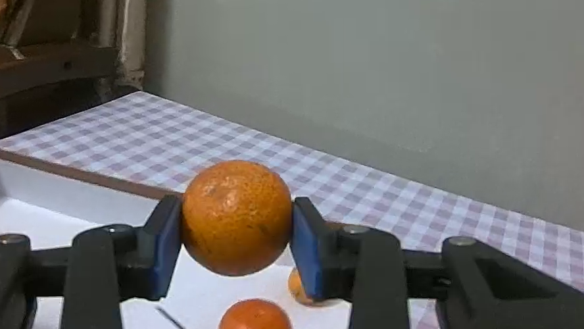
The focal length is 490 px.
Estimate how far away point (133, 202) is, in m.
0.368
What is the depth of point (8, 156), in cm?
38.5
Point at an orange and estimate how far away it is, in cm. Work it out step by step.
Pixel: (235, 204)
Edges: (236, 160), (236, 275)
Span in the image = 275 - 160 = 115 px
Real span ≈ 3.3 cm
Distance from the camera = focal length * real span / span in the image = 490 * 3.3 / 115 = 14.1 cm
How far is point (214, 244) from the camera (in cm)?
12.7
